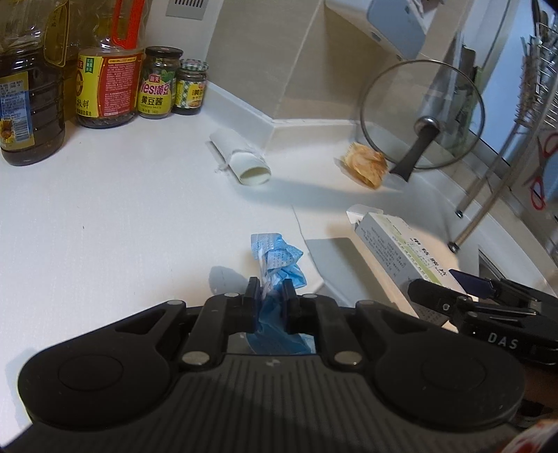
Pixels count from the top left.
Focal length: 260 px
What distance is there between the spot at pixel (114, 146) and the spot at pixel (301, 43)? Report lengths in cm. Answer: 30.9 centimeters
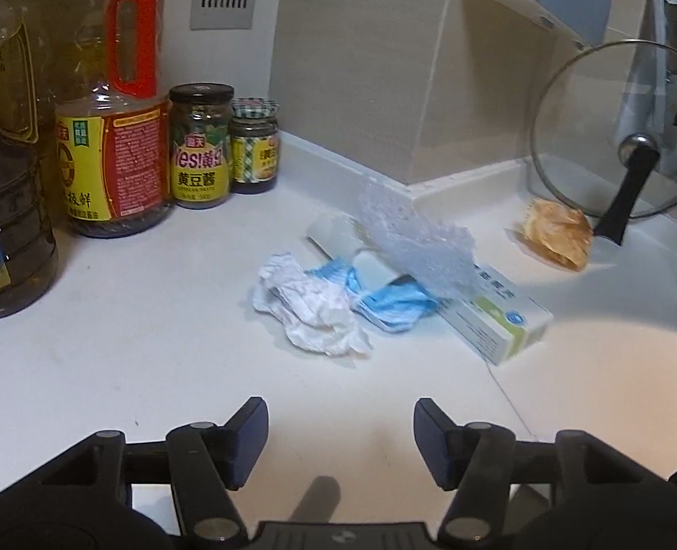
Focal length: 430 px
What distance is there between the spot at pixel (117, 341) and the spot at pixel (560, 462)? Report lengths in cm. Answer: 27.9 centimeters
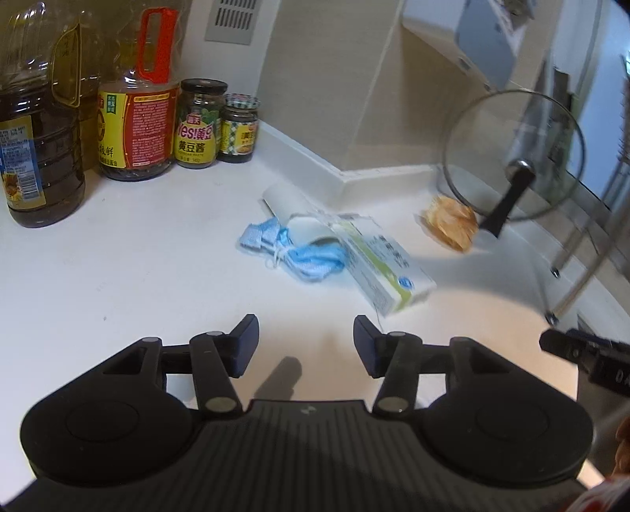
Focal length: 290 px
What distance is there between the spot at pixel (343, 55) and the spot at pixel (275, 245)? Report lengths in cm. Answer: 25.4 centimeters
